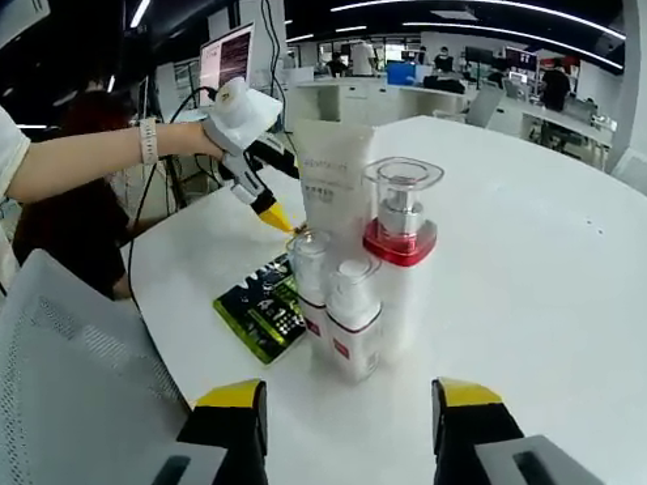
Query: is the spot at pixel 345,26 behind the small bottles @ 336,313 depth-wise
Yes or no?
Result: yes
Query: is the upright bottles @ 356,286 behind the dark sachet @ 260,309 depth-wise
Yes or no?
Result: no
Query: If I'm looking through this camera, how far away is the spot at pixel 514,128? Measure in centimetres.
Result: ~167.1 cm
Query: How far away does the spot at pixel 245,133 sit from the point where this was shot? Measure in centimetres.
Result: ~28.5 cm
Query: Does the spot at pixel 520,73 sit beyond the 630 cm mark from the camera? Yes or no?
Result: no
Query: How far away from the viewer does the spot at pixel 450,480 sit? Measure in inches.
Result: ~2.2 in
